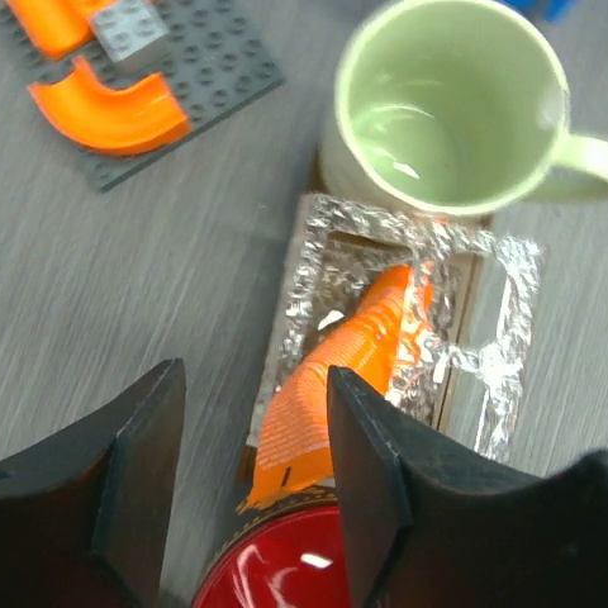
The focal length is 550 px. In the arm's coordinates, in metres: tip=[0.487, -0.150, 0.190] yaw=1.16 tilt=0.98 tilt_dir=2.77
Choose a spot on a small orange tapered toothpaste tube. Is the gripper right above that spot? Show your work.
Small orange tapered toothpaste tube: at (361, 347)
Going straight down, the gripper lands at: (263, 368)
Error right in the image ≈ 0.037 m
Error up in the image ≈ 0.007 m
Image right, in the arm's axes = (cos(yaw), sin(yaw)) = (cos(1.16), sin(1.16)) = (0.399, 0.917)
Image up, in the arm's axes = (-sin(yaw), cos(yaw)) = (-0.917, 0.399)
Move = error right × image right + error up × image up = 0.037 × (0.399, 0.917) + 0.007 × (-0.917, 0.399) = (0.008, 0.037) m
Goal = tip + move = (0.487, -0.150) + (0.008, 0.037) = (0.495, -0.113) m
Distance to move = √(0.008² + 0.037²) = 0.038 m
Lined up (within 0.02 m)? 0.038 ≥ 0.02, so no
